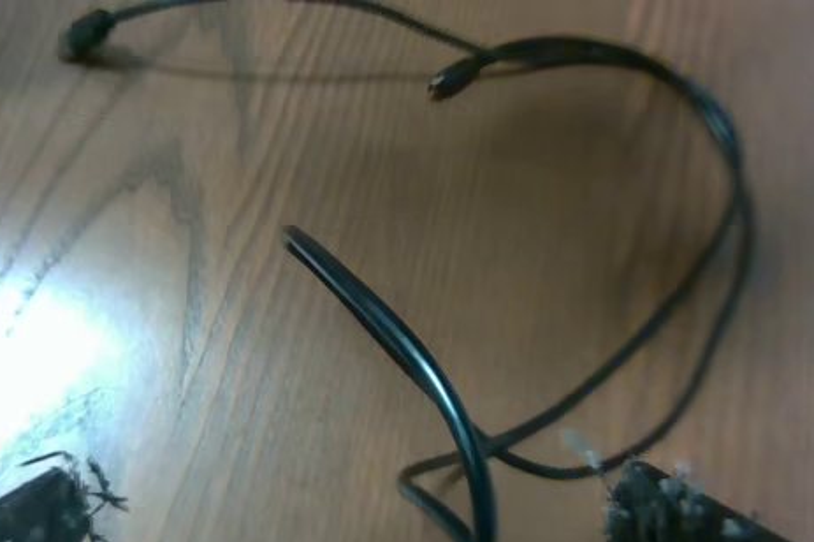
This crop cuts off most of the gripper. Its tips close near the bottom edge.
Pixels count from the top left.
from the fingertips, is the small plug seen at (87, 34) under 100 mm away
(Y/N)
N

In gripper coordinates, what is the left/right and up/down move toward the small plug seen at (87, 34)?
left by 116 mm, up by 80 mm

